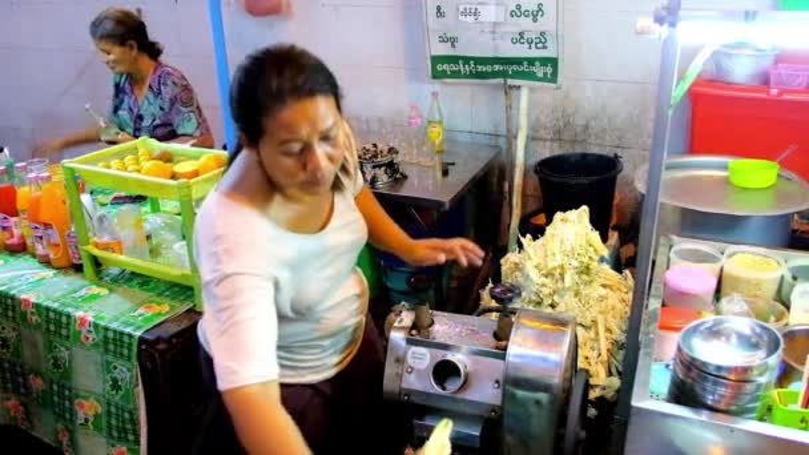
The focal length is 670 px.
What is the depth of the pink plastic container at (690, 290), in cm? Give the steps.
Edges: (663, 287), (716, 287)
Real size ≈ 12.2 cm
Size in the image = 716 - 663 = 53 px
Distance from the camera = focal length × real size / size in the image = 670 × 12.2 / 53 = 154.2 cm
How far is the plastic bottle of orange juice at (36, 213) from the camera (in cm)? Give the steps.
Edges: (35, 172), (39, 261)
Real size ≈ 28.3 cm
Size in the image = √((39 - 35)² + (261 - 172)²) = 89 px
Distance from the camera = focal length × real size / size in the image = 670 × 28.3 / 89 = 213.0 cm
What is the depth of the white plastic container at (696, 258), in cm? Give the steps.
Edges: (669, 251), (722, 263)
Real size ≈ 13.7 cm
Size in the image = √((722 - 669)² + (263 - 251)²) = 54 px
Distance from the camera = focal length × real size / size in the image = 670 × 13.7 / 54 = 170.0 cm
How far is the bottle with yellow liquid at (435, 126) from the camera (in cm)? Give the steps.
Edges: (435, 91), (435, 153)
Real size ≈ 27.0 cm
Size in the image = 153 - 91 = 62 px
Distance from the camera = focal length × real size / size in the image = 670 × 27.0 / 62 = 291.8 cm
